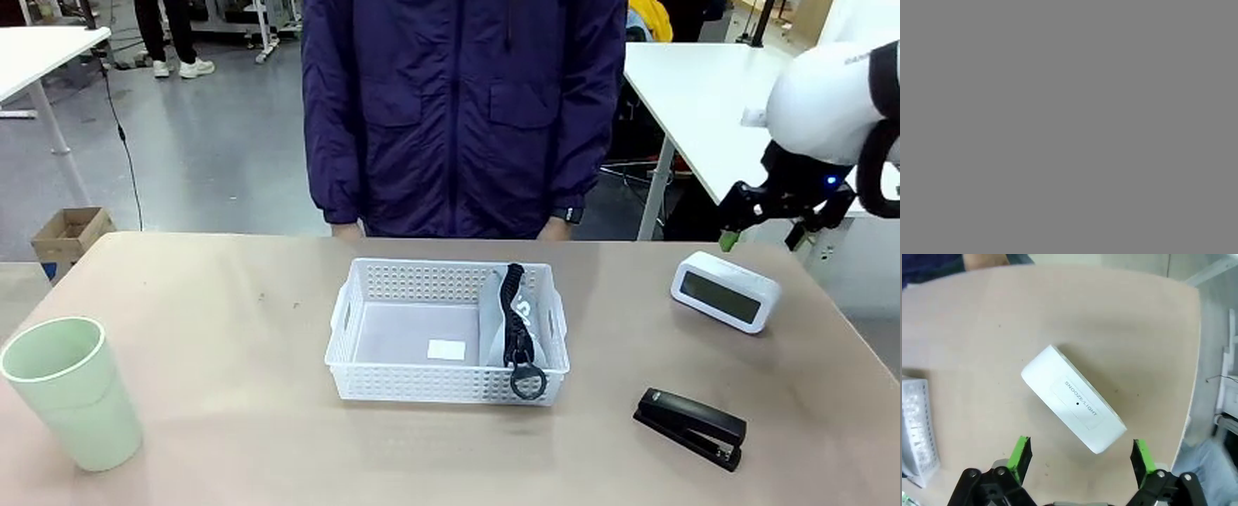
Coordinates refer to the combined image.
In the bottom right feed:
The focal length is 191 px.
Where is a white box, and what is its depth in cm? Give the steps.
Pixel: (1072, 406)
Edges: (1034, 357), (1113, 442)
Size in the image = sqrt((1113 - 1034)^2 + (442 - 357)^2) = 116 px
True size ≈ 12.3 cm
Depth = focal length * true size / size in the image = 191 * 12.3 / 116 = 20.3 cm
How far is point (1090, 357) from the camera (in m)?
0.251
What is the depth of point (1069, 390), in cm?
19.2
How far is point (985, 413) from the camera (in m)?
0.287
